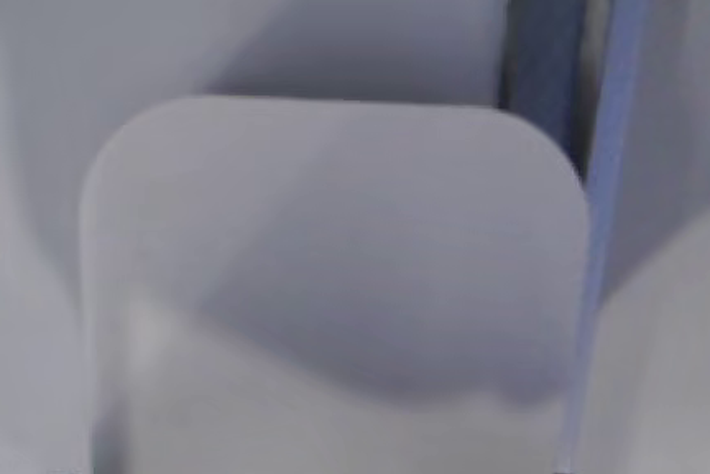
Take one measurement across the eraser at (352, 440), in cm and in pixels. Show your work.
Actual size ≈ 6.1 cm
Opposite edges: (97, 440), (559, 440)
Size in the image = 559 - 97 = 462 px
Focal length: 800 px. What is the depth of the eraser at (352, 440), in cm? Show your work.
Depth = focal length · actual size / size in the image = 800 · 6.1 / 462 = 10.6 cm
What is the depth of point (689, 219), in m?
0.137
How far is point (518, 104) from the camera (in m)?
0.120
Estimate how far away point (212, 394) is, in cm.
10.4
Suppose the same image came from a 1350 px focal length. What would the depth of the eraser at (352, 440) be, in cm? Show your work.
Depth = focal length · actual size / size in the image = 1350 · 6.1 / 462 = 17.8 cm
